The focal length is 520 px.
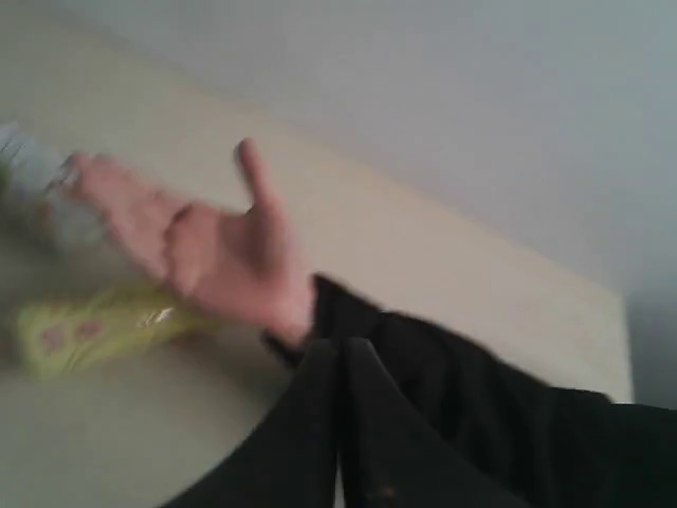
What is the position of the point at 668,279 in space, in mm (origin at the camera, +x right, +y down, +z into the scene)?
(442, 63, 703)

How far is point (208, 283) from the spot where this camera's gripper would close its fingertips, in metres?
0.252

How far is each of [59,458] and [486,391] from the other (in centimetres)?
31.5

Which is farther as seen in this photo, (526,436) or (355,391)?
(526,436)

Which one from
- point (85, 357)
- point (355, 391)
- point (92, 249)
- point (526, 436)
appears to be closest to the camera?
point (355, 391)

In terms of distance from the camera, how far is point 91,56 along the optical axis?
0.632 m

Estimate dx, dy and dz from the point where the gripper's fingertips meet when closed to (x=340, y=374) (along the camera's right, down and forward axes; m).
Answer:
(0.001, -0.005, -0.021)

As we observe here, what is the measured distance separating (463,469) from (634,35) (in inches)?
21.62

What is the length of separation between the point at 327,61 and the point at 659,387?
0.759m

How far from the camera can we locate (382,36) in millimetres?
579

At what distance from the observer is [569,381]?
2.031ft

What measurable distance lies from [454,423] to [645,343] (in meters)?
0.606

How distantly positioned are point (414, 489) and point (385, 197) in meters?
0.615

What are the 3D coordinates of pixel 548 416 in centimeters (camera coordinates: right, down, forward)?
(14.7, 12.8, 36.6)

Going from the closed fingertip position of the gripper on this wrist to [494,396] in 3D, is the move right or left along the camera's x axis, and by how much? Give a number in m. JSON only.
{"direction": "right", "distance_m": 0.113}

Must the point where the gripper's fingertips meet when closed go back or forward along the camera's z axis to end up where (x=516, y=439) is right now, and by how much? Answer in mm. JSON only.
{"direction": "forward", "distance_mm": 233}

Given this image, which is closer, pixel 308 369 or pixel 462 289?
pixel 308 369

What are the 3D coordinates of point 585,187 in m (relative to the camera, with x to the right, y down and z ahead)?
(0.303, -0.055, 0.640)

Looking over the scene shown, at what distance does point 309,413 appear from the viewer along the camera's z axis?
0.276ft

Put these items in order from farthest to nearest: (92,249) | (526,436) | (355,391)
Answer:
(92,249) > (526,436) > (355,391)

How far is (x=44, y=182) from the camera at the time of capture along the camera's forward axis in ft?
1.463

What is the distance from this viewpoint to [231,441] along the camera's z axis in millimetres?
437

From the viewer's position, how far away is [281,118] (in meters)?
0.692

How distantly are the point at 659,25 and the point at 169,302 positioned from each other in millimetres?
502

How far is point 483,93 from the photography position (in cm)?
59.1

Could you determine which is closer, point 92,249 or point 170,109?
point 92,249

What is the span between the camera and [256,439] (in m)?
0.077
